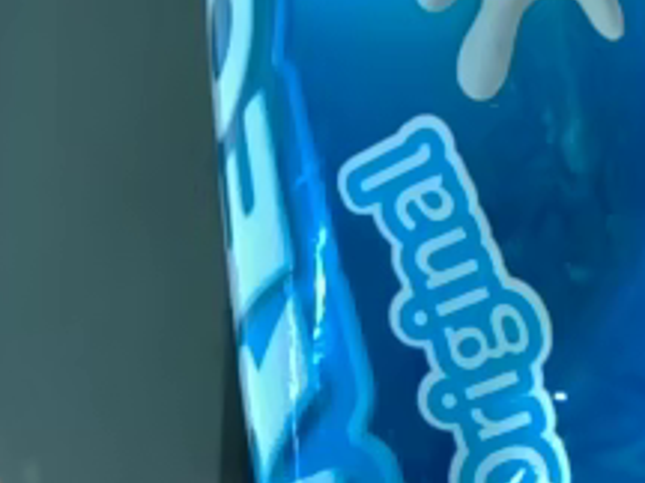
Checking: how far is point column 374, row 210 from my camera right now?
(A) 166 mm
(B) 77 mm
B
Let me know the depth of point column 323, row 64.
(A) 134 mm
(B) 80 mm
B
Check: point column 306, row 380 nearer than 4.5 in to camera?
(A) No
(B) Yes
B
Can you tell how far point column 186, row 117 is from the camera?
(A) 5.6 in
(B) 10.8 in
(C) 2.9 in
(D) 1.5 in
B
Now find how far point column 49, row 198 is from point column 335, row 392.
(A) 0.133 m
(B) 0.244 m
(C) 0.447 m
B
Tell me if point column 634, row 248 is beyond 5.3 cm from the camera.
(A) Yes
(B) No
A
